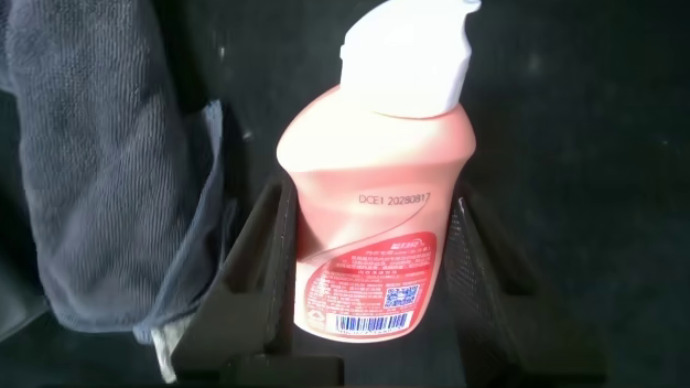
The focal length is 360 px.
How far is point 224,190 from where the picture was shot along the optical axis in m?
0.162

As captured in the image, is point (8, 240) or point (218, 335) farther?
point (8, 240)

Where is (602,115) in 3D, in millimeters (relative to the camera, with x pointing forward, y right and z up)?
(125, 89, 27)

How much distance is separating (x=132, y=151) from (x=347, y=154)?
0.261 ft

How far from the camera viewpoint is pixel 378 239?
11.3cm

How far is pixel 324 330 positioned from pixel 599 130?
12.1 centimetres

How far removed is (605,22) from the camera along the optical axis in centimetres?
11.6

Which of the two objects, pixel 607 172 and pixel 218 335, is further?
pixel 607 172

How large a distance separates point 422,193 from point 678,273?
0.113 meters

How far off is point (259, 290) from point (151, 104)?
8.5cm

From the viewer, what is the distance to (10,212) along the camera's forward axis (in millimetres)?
203

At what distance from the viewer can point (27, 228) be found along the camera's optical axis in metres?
0.206

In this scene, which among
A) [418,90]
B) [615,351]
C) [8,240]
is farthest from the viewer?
[8,240]

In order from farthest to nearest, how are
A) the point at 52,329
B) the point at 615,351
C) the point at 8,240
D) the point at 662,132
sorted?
the point at 52,329 > the point at 8,240 > the point at 615,351 > the point at 662,132

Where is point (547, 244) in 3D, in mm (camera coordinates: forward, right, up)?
(145, 82, -20)

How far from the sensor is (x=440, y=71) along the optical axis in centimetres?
10.2

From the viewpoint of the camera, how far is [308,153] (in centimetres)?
10.6

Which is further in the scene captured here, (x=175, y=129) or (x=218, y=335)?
(x=175, y=129)

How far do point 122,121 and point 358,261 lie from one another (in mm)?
95

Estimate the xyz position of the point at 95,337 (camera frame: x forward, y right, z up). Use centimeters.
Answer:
(23.5, -16.8, -9.7)

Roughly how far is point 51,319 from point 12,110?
14.3 centimetres

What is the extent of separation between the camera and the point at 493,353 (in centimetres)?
8.4

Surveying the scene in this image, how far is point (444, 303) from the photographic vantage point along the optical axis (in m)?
0.166
